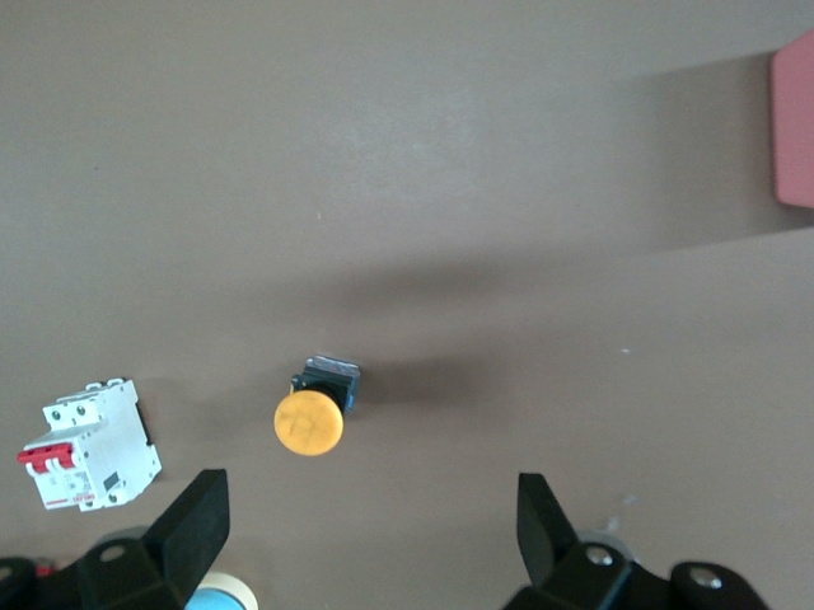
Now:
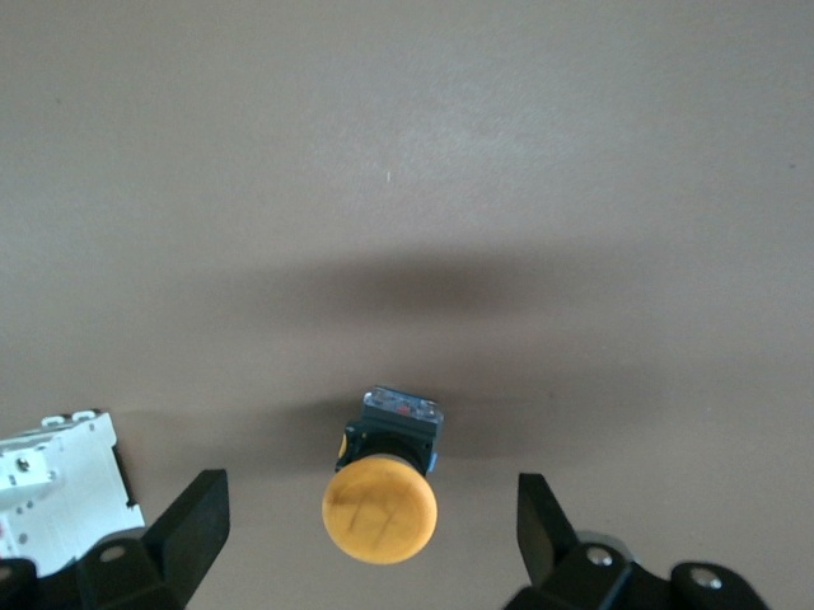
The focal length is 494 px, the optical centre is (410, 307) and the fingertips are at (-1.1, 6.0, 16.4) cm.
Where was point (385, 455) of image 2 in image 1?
[312, 390]
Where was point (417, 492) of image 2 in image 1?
[329, 409]
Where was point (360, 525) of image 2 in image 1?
[296, 430]
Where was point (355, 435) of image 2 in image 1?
[298, 383]
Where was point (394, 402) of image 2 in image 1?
[327, 364]
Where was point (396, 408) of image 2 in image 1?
[327, 368]
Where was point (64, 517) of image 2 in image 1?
[108, 446]
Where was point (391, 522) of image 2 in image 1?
[314, 428]
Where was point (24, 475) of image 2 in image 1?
[82, 417]
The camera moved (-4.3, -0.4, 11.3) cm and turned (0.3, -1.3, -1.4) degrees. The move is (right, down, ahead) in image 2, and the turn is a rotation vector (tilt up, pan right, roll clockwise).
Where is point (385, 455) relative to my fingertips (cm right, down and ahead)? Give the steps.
Match in image 1: (312, 390)
Lens distortion: small
Without the rotation = (312, 390) rotated by (-0.3, 1.3, 1.4) degrees = (321, 390)
Parallax in y = 390 - 455 = -65 px
Pixels from centre = 390 - 307 = 83 px
Depth = (focal length × move down - pixels from centre × move ahead) / parallax = (494 × (-0.4) - 83 × 11.3) / (-65) = (-197.6 - 937.9) / (-65) = -1135.5 / (-65) = 17.5 cm
Right of the camera = (x - centre x) × depth / focal length = (385 - 410) × 17.5 / 494 = -0.9 cm
Down from the camera = (y - centre y) × depth / focal length = (455 - 307) × 17.5 / 494 = 5.2 cm
Offset = (right, down, depth) - fingertips = (-0.9, 5.2, 17.5) - (-1.1, 6.0, 16.4) = (0.2, -0.8, 1.1) cm
Would closing now pinch that exact spot? maybe
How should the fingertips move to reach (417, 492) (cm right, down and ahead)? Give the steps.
Match in image 1: (329, 409)
Lens distortion: small
Without the rotation = (329, 409) rotated by (-0.3, 1.3, 1.4) degrees = (338, 409)
Parallax in y = 409 - 492 = -83 px
Pixels from centre = 409 - 307 = 102 px
Depth = (focal length × move down - pixels from centre × move ahead) / parallax = (494 × (-0.4) - 102 × 11.3) / (-83) = (-197.6 - 1152.6) / (-83) = -1350.2 / (-83) = 16.3 cm
Right of the camera = (x - centre x) × depth / focal length = (417 - 410) × 16.3 / 494 = 0.2 cm
Down from the camera = (y - centre y) × depth / focal length = (492 - 307) × 16.3 / 494 = 6.1 cm
Offset = (right, down, depth) - fingertips = (0.2, 6.1, 16.3) - (-1.1, 6.0, 16.4) = (1.3, 0.1, -0.1) cm
Would closing now pinch that exact spot? yes
